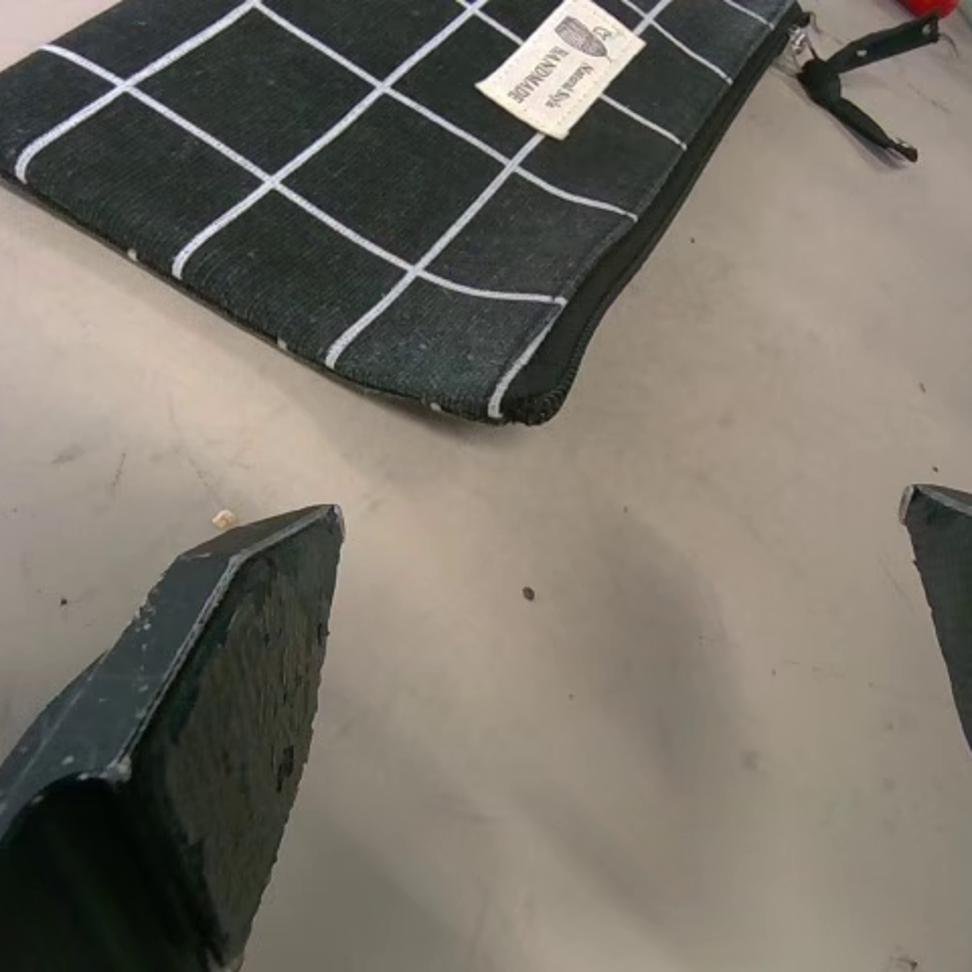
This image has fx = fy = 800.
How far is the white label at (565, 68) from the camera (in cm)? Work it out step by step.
Physical size ~ 2.3 cm
Opposite edges: (528, 36), (597, 97)
Size in the image = sqrt((597 - 528)**2 + (97 - 36)**2) = 92 px
Distance = focal length * physical size / size in the image = 800 * 2.3 / 92 = 20.0 cm
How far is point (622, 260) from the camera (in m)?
0.169
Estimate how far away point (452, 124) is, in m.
0.167
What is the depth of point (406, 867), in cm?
10.9
